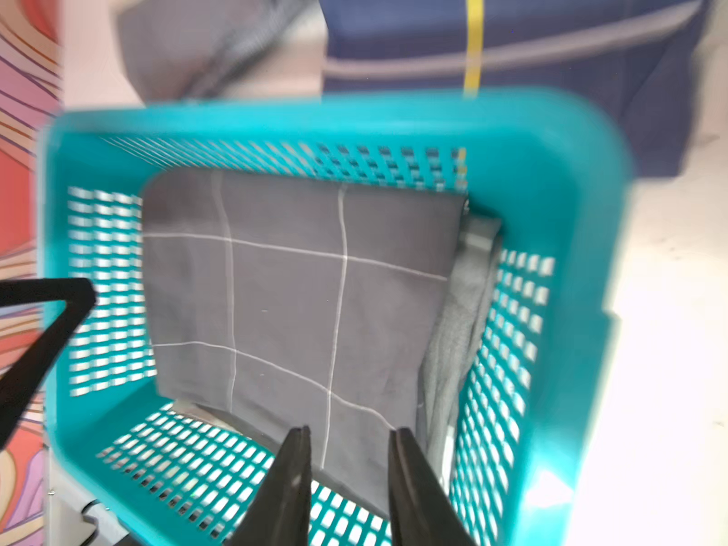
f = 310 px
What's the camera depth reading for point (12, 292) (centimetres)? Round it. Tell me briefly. Approximately 15cm.
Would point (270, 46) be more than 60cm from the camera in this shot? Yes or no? no
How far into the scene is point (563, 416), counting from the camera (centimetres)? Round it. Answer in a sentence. It's roughly 12cm from the lens.
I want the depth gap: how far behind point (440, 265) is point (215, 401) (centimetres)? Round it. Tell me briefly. 10cm, approximately.
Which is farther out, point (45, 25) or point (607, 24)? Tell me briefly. point (45, 25)
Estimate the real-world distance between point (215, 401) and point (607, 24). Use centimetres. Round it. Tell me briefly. Roughly 38cm.
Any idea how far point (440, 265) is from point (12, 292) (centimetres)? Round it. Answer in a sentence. That's roughly 22cm.
